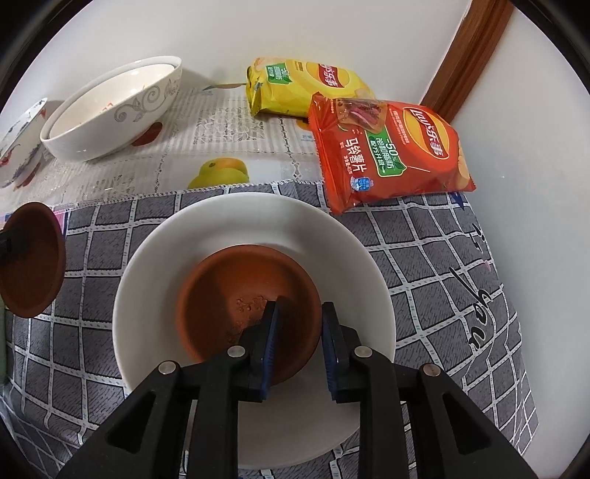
### Point column 303, row 446 is how far from the camera? [inches]
2.7

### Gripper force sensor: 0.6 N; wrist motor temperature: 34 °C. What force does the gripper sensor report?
The gripper force sensor reports 0.6 N.

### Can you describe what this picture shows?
A black two-fingered gripper reaches over a brown bowl sitting in a larger white dish on a table with a checked cloth, with a red and a yellow snack bag and another white bowl behind.

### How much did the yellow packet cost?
Can't tell from the photo.

### How much is the distance from point column 278, row 208 to the white bowl near column 155, row 294? [inches]
2.9

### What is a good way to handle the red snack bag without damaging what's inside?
Grip it gently by an edge.

### Find which of point column 274, row 114 and point column 273, row 412 lies farther from the camera.
point column 274, row 114

